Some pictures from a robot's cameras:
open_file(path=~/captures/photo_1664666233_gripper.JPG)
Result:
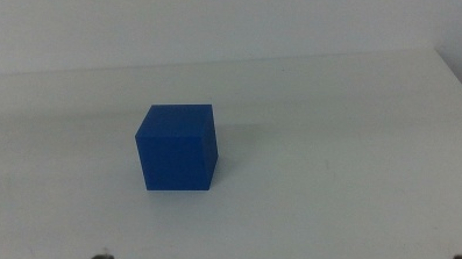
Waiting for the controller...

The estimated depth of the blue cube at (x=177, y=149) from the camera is 39.0 cm.
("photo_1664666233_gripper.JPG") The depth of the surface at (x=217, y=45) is 62.3 cm.
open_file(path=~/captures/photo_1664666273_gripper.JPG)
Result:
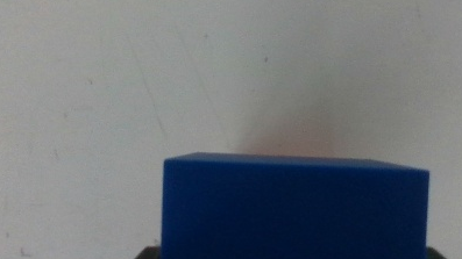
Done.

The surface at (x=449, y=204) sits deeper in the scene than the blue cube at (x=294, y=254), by 13.9 cm.
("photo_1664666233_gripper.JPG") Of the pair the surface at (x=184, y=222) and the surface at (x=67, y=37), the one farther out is the surface at (x=67, y=37).
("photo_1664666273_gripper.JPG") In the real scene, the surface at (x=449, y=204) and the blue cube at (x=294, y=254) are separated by 16.5 cm, point to point.
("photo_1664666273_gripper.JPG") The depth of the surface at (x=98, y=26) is 24.6 cm.
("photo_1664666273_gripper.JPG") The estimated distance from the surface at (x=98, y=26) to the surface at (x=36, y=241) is 10.3 cm.
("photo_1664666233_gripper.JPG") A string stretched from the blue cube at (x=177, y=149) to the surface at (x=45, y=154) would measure 15.5 cm.
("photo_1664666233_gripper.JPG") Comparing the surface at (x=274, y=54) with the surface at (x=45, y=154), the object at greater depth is the surface at (x=274, y=54).
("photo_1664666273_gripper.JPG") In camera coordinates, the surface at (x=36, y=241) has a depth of 24.0 cm.
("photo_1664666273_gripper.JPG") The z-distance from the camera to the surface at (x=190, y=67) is 24.4 cm.
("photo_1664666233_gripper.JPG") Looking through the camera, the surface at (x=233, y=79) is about 59.0 cm away.
